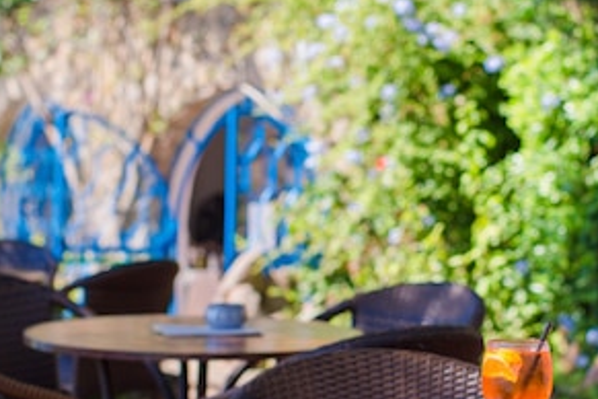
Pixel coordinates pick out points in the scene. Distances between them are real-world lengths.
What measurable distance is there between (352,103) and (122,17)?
3049 millimetres

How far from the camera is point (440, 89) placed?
7.48 m

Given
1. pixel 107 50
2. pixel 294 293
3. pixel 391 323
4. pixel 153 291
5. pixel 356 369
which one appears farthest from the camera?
pixel 107 50

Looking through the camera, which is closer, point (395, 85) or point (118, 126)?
point (395, 85)

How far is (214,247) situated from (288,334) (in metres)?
7.21

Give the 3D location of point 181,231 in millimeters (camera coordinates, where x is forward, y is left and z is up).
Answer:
(10227, 738, -202)

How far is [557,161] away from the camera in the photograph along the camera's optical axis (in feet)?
22.1

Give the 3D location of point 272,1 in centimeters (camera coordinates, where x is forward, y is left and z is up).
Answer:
(888, 14, 109)

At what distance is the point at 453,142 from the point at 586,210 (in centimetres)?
107

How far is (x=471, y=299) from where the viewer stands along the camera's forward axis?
160 inches

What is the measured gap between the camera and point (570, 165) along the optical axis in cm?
672

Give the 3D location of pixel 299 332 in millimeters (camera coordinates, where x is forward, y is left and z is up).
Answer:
(4182, 0, -345)

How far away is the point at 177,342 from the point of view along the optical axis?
3888 mm

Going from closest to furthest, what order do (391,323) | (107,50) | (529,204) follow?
(391,323)
(529,204)
(107,50)

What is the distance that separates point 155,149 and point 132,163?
0.19 meters

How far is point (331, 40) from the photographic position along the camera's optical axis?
25.5 ft

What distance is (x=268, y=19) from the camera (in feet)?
28.1

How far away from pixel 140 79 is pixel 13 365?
570 centimetres

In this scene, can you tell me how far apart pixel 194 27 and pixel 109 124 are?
1.00 m

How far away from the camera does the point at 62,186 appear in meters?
10.9

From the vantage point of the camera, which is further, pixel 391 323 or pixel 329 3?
pixel 329 3

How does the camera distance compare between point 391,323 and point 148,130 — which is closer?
point 391,323

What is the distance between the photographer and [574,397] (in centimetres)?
692
